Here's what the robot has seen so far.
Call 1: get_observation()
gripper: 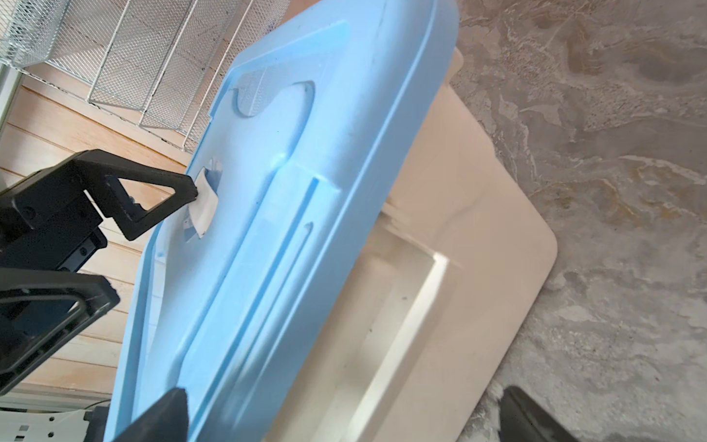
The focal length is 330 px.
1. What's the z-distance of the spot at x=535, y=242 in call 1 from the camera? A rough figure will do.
188 mm.
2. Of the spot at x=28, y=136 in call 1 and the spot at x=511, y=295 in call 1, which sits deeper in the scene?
The spot at x=28, y=136 in call 1.
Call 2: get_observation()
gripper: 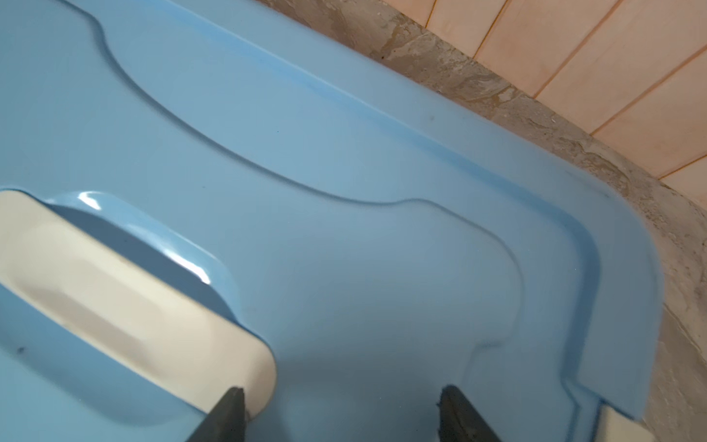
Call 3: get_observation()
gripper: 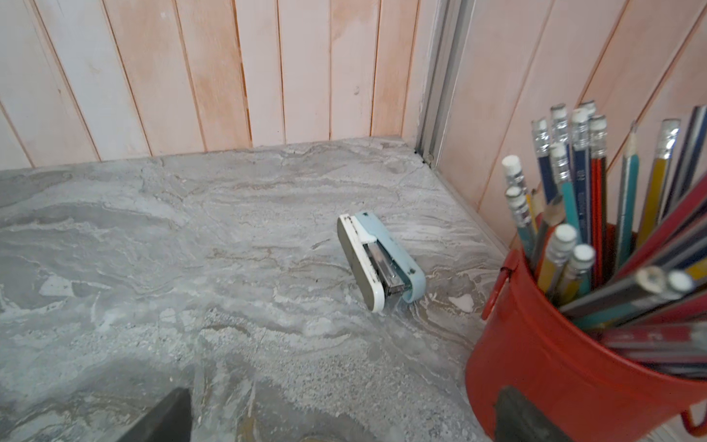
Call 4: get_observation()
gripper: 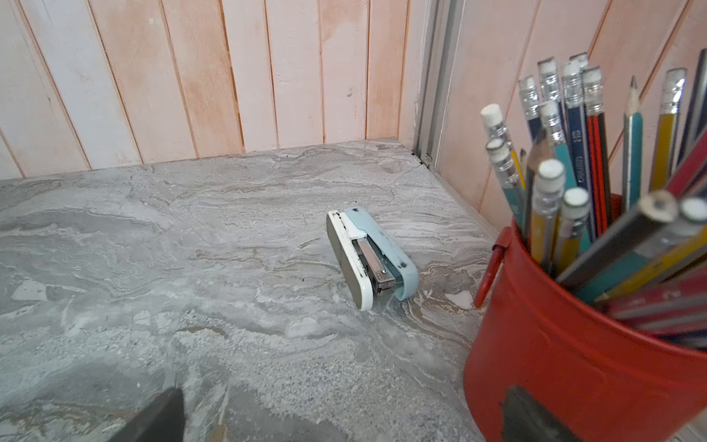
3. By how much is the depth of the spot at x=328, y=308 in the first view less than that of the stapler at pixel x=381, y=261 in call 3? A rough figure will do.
201 mm.
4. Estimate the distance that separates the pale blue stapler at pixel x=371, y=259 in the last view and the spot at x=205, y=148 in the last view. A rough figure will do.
319 mm.
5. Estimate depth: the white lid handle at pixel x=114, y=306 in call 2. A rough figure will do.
98 mm.
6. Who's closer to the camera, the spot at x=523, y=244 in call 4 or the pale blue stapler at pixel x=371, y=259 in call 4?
The spot at x=523, y=244 in call 4.
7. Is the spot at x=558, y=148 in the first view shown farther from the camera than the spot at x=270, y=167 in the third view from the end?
Yes.
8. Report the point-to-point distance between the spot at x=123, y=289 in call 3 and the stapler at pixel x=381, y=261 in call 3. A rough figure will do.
228 mm.
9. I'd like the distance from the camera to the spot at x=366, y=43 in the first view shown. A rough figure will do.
95 mm.
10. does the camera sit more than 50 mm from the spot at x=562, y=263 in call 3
Yes.
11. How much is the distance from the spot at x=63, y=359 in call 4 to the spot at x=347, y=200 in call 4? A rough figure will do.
277 mm.
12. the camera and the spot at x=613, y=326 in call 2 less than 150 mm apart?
Yes.
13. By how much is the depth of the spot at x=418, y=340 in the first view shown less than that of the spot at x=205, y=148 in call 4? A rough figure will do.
371 mm.
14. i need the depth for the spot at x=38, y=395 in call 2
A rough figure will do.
91 mm.
